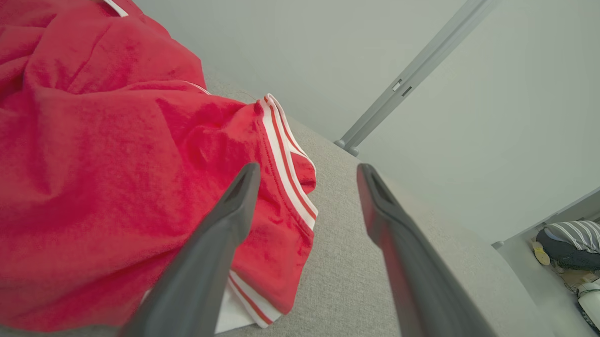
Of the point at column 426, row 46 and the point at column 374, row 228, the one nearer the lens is the point at column 374, row 228.
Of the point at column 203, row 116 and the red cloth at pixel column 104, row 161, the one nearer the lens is the red cloth at pixel column 104, row 161.
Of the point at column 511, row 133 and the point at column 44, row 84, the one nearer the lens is the point at column 44, row 84.
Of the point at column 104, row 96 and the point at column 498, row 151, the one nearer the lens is the point at column 104, row 96.
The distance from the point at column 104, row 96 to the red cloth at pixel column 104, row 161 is 3.8 cm.
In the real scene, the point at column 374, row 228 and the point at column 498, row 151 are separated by 98.7 cm, point to point.
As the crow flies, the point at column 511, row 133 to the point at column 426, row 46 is 43.9 cm.
